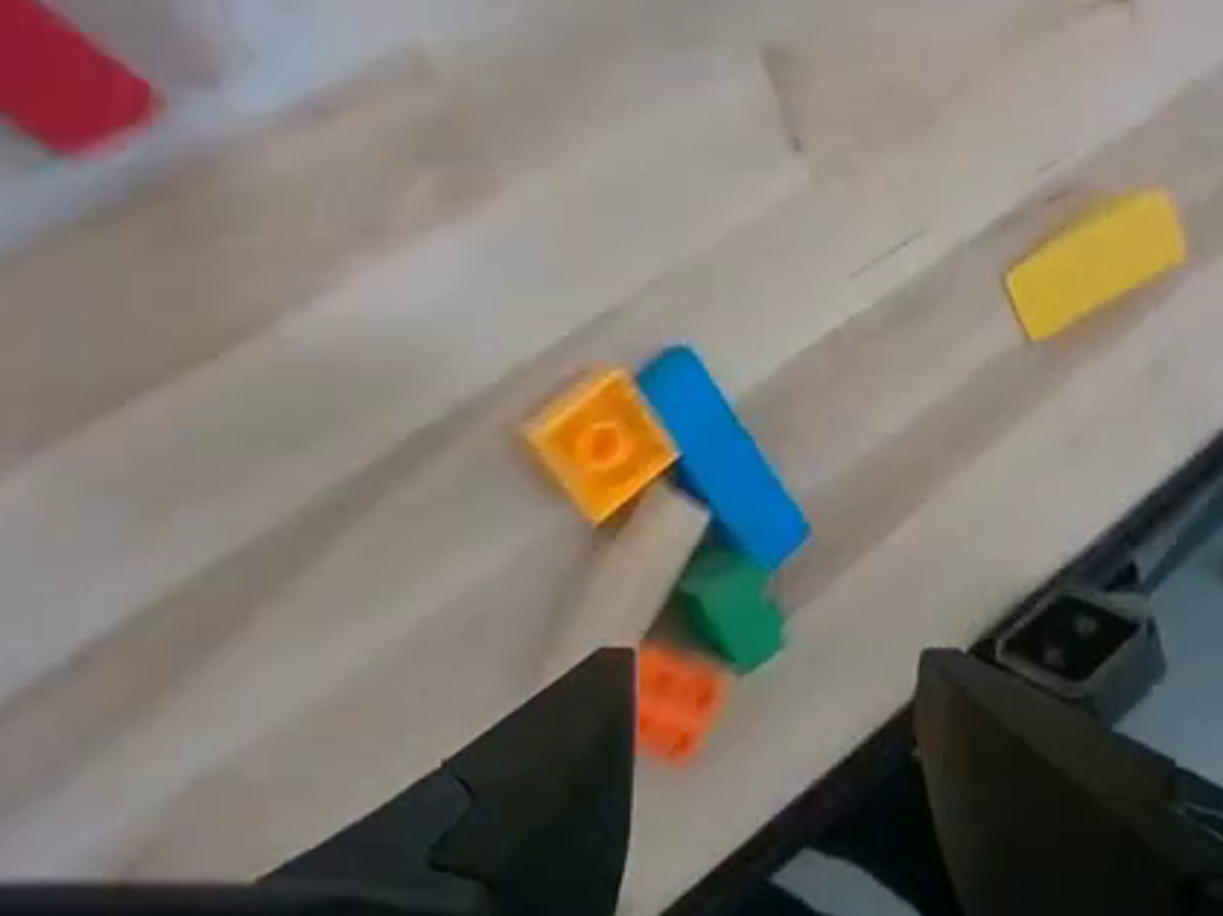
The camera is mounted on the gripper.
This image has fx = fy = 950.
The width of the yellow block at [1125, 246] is 3 cm.
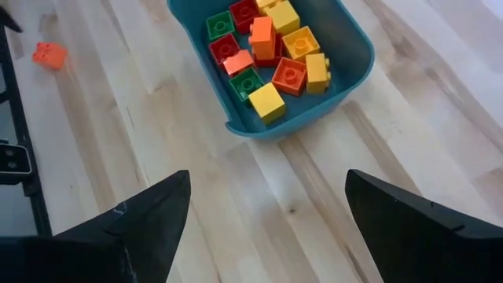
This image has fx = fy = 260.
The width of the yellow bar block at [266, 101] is 3 cm.
